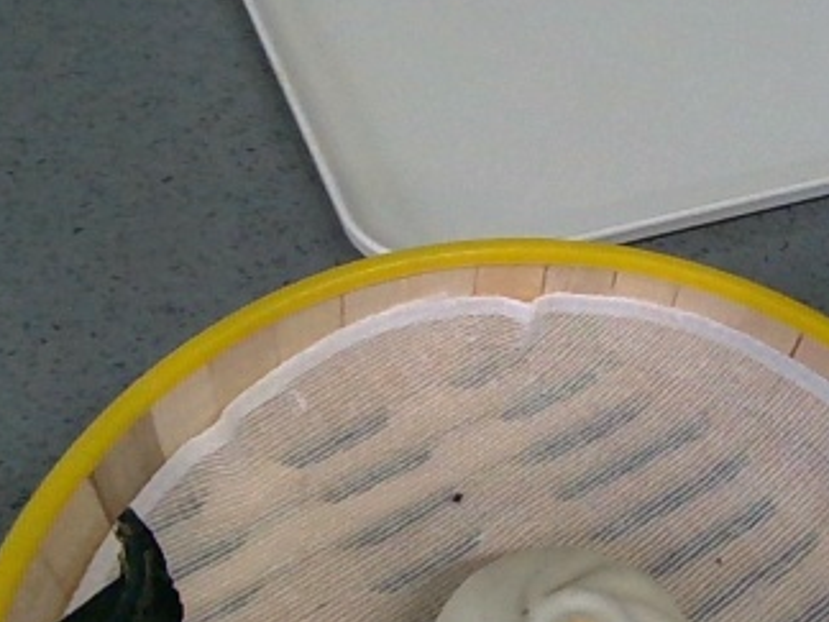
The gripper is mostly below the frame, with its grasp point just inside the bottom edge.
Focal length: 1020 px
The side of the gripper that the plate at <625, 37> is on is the right.
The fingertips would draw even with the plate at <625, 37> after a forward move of 36.7 centimetres.
